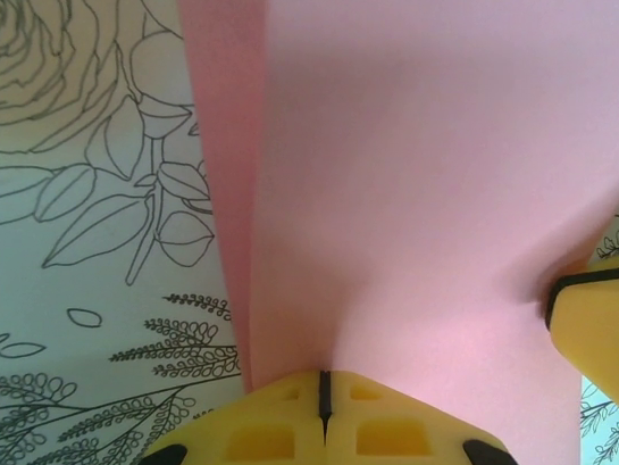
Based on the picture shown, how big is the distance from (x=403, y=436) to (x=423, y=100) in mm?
61

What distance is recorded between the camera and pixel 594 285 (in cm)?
9.8

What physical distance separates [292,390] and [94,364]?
0.04m

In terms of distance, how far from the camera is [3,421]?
7.2 cm

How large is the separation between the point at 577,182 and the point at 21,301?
123 millimetres

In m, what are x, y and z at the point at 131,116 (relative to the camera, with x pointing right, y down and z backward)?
(-0.028, -0.018, -0.069)

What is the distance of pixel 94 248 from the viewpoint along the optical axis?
0.234ft

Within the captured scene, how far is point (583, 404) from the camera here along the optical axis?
0.448 ft

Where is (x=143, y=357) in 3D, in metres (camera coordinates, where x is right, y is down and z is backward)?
(-0.029, 0.022, -0.079)

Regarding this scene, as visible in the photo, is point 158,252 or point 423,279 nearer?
point 158,252

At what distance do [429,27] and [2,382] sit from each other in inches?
3.81

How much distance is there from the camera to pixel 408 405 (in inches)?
2.90

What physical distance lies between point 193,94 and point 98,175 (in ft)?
0.06

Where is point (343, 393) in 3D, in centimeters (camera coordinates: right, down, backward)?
(0.6, 2.9, -7.9)

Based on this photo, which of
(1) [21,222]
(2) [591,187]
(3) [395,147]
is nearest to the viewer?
(1) [21,222]

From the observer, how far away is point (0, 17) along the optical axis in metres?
0.06

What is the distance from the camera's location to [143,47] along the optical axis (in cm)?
6.7

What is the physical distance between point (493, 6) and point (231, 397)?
94mm

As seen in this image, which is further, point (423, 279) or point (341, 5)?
point (423, 279)

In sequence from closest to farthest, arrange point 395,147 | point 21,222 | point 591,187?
point 21,222, point 395,147, point 591,187

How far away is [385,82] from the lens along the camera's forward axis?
8.3 cm

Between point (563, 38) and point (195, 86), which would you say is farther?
point (563, 38)

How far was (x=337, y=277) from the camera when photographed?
9.0cm
